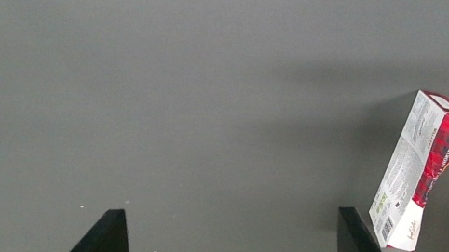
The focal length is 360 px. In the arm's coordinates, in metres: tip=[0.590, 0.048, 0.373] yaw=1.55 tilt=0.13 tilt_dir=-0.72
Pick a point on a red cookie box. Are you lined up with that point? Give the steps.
Red cookie box: at (421, 169)
Going straight down, the gripper lands at: (267, 64)
Gap right in the picture ≈ 0.197 m
Gap up in the picture ≈ -0.116 m
Picture right, in the arm's axes = (cos(yaw), sin(yaw)) = (cos(1.55), sin(1.55)) = (0.021, 1.000)
Picture up, in the arm's axes = (-sin(yaw), cos(yaw)) = (-1.000, 0.021)
Move = gap right × picture right + gap up × picture up = 0.197 × (0.021, 1.000) + (-0.116) × (-1.000, 0.021) = (0.120, 0.195) m
New position = tip + move = (0.590, 0.048) + (0.120, 0.195) = (0.710, 0.243) m
Distance to move = √(0.120² + 0.195²) = 0.229 m
Lined up (within 0.02 m)? 0.229 ≥ 0.02, so no
